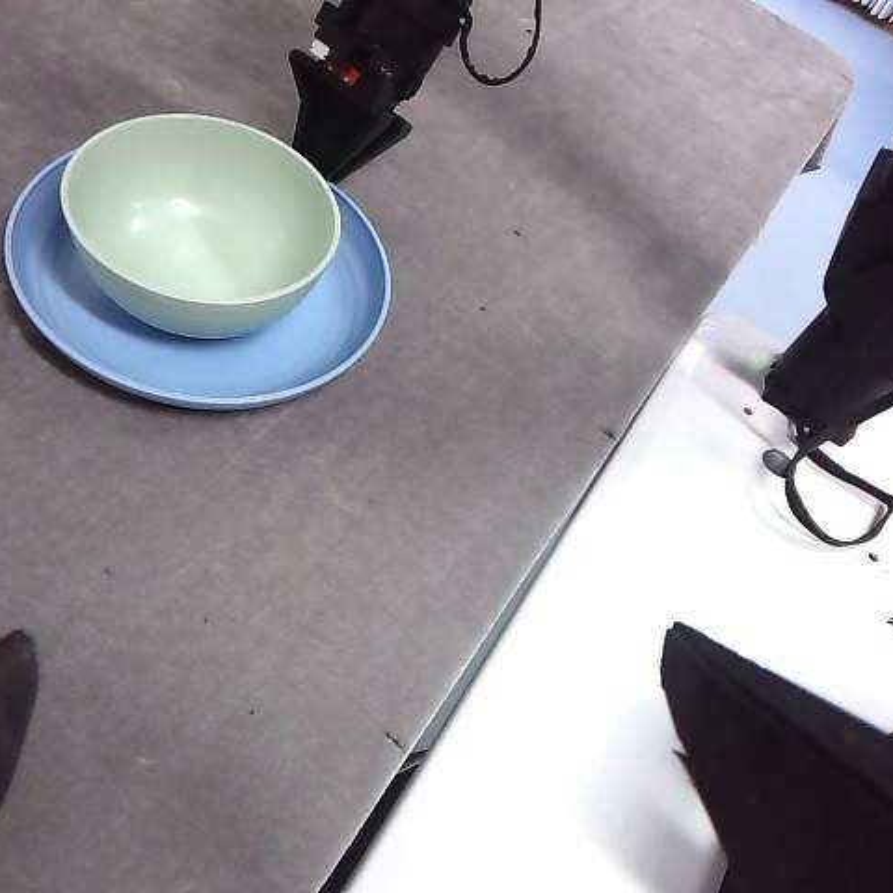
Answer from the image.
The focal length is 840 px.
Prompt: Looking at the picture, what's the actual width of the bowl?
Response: My estimate is 13 centimetres.

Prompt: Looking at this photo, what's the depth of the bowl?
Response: Maybe 48 centimetres.

